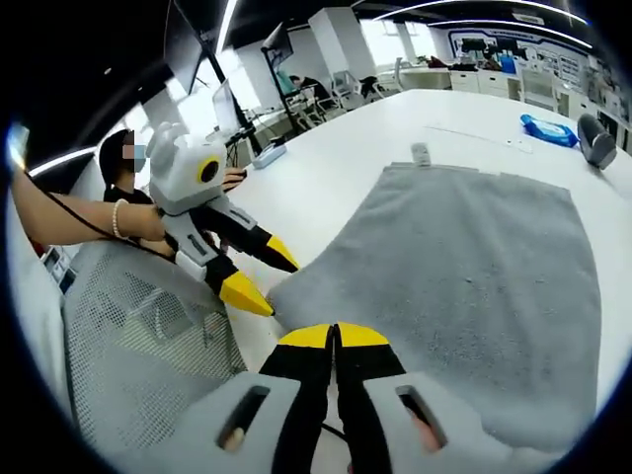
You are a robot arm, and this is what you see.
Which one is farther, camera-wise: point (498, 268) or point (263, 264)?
point (263, 264)
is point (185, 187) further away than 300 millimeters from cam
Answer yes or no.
no
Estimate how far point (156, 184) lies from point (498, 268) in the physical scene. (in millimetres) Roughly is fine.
332 millimeters
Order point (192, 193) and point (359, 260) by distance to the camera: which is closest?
point (192, 193)
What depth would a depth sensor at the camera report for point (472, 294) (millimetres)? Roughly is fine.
147 millimeters
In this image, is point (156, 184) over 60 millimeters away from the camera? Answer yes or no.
yes
